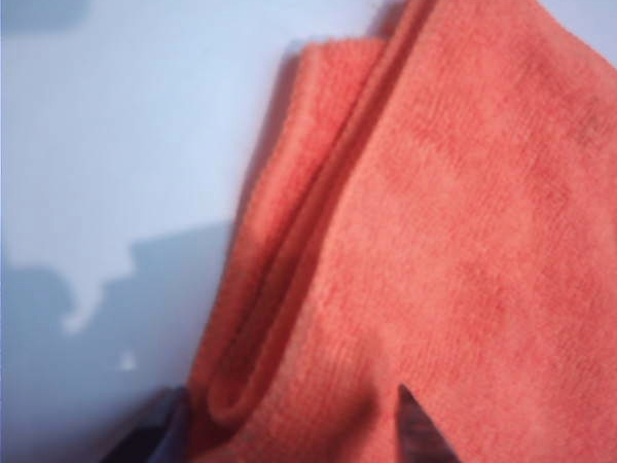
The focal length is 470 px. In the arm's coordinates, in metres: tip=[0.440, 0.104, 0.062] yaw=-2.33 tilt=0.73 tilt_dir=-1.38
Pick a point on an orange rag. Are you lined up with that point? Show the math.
Orange rag: pixel (446, 237)
Where the gripper would land if it went straight down: (286, 399)
Offset right in the image ≈ 0.048 m
Offset up in the image ≈ 0.036 m
Image right, in the arm's axes = (cos(yaw), sin(yaw)) = (cos(-2.33), sin(-2.33)) = (-0.688, -0.725)
Image up, in the arm's axes = (-sin(yaw), cos(yaw)) = (0.725, -0.688)
Move = offset right × image right + offset up × image up = 0.048 × (-0.688, -0.725) + 0.036 × (0.725, -0.688) = (-0.007, -0.060) m
New position = tip + move = (0.440, 0.104) + (-0.007, -0.060) = (0.433, 0.044) m
Length of the move = √((-0.007)² + (-0.060)²) = 0.060 m
Lined up (within 0.02 m)? 0.060 ≥ 0.02, so no
